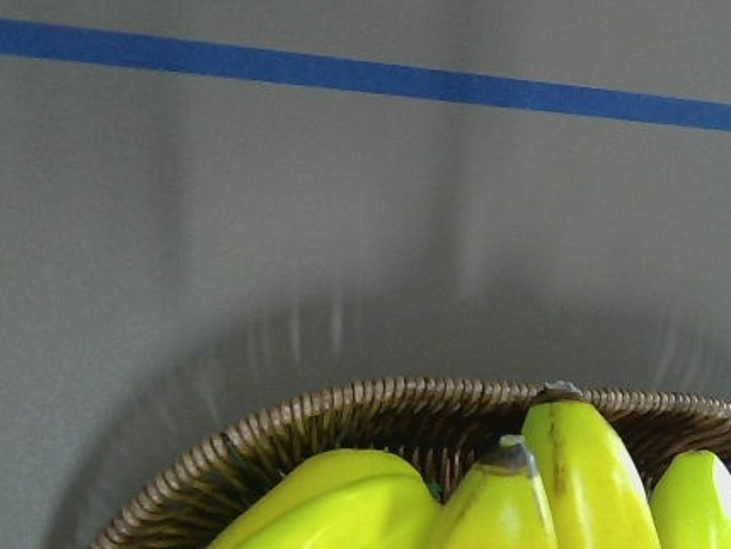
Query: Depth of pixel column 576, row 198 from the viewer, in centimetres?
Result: Close to 29.4 cm.
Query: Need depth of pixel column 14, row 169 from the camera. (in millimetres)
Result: Roughly 237 mm from the viewpoint.
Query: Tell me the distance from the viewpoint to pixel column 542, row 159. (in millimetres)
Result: Looks like 288 mm.
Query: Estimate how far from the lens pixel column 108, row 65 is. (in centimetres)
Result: Approximately 24.0 cm.
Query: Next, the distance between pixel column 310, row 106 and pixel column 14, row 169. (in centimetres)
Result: 9.4 cm
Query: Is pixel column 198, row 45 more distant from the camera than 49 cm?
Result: No.
